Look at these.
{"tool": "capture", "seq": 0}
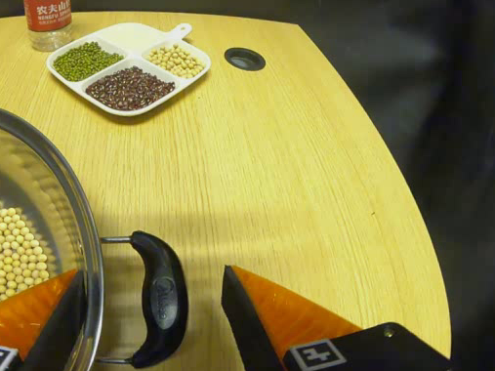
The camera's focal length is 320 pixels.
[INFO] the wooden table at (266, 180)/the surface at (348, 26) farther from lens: the surface at (348, 26)
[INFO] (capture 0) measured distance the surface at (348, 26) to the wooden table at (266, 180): 17 inches
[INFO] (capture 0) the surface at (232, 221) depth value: 9 inches
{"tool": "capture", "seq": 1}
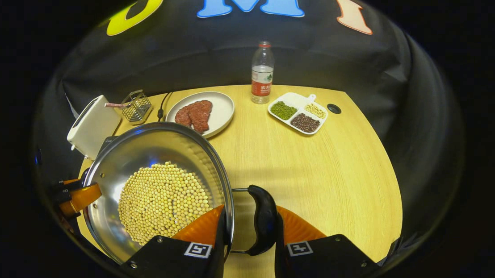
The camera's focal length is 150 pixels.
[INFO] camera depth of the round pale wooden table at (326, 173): 11 inches
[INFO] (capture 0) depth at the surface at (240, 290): 5 inches
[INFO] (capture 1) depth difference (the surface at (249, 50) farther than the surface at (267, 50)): 4 inches
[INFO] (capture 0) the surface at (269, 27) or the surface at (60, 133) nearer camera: the surface at (60, 133)
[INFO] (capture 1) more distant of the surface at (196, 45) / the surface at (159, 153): the surface at (196, 45)
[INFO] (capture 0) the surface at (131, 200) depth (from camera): 9 inches
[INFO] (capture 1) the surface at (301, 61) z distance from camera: 17 inches
